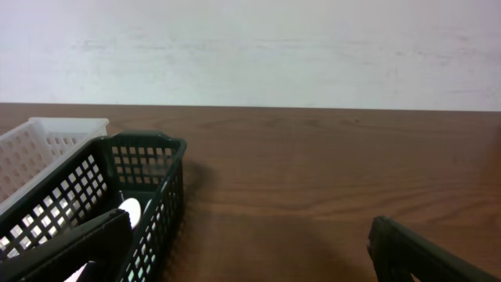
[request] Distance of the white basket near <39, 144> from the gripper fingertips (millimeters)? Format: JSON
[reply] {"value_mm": 400}
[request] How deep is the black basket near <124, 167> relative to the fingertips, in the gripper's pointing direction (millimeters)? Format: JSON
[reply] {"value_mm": 217}
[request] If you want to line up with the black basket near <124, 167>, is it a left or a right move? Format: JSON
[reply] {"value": "left"}
